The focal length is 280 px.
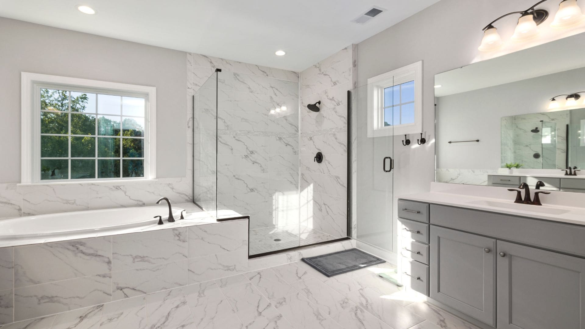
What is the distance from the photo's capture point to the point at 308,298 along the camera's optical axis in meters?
2.28

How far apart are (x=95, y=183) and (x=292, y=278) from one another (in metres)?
2.49

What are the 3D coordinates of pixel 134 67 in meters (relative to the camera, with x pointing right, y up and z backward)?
(-1.95, 1.19, -3.40)

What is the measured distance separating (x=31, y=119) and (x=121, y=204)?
1.26 m

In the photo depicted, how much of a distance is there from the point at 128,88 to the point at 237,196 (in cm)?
192

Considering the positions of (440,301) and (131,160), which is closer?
(440,301)

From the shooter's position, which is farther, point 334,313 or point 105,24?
point 105,24

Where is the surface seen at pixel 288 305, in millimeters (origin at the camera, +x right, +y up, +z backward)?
(-30, -1113, -2184)

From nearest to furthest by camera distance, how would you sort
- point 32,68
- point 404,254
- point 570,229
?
point 570,229 < point 404,254 < point 32,68

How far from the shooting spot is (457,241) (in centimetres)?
190

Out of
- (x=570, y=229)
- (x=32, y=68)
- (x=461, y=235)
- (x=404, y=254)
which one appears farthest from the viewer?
(x=32, y=68)

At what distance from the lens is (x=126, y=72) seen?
3.36 metres

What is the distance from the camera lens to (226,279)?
2611 millimetres

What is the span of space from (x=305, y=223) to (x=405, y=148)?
163cm

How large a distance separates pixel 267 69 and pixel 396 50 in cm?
203

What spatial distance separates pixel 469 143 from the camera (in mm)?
2350

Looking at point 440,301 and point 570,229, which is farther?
point 440,301

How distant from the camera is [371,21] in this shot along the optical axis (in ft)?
9.52

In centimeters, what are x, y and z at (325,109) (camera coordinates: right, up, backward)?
(47, 78, -395)

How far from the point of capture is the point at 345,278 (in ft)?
8.71

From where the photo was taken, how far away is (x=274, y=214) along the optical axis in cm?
328

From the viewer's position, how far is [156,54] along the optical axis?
352cm

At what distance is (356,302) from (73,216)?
2.98 meters
